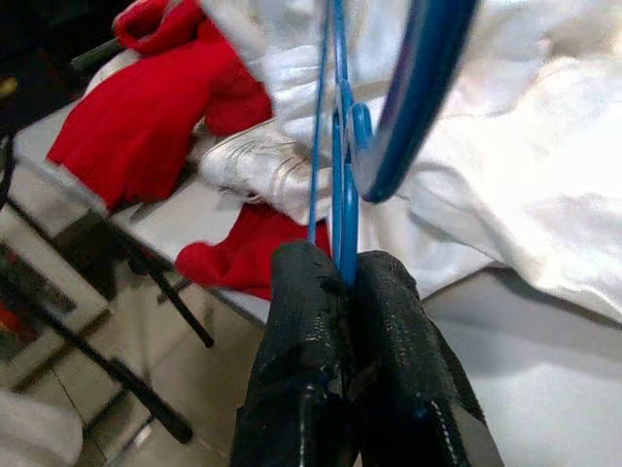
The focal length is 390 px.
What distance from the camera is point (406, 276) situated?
0.084 meters

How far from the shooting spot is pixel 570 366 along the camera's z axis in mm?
180

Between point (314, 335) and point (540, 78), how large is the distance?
206mm

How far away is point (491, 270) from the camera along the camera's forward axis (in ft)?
0.741

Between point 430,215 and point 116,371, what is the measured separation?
3.454ft

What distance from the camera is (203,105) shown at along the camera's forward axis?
1.317 ft

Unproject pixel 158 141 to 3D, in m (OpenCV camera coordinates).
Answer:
(-0.156, -0.093, 0.399)

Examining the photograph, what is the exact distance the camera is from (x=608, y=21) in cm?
20.8

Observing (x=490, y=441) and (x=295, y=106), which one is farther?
(x=295, y=106)

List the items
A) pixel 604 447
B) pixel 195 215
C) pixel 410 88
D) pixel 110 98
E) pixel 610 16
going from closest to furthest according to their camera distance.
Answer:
pixel 410 88 → pixel 604 447 → pixel 610 16 → pixel 195 215 → pixel 110 98

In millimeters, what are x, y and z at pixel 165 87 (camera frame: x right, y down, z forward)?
(-161, -162, 431)

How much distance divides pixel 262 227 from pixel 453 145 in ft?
0.437

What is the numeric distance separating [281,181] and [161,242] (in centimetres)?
15.0

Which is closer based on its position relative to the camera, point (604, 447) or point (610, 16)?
point (604, 447)

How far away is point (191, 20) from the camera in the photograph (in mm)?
522

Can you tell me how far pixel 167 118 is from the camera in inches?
15.88

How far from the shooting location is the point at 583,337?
7.38 inches

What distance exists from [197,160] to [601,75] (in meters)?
0.331

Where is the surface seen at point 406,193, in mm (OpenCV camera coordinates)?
(52, -21, 208)

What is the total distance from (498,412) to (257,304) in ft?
0.494

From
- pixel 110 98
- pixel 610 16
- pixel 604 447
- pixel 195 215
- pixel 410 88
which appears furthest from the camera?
pixel 110 98

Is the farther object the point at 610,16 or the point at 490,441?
the point at 610,16

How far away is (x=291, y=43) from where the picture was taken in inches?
8.27
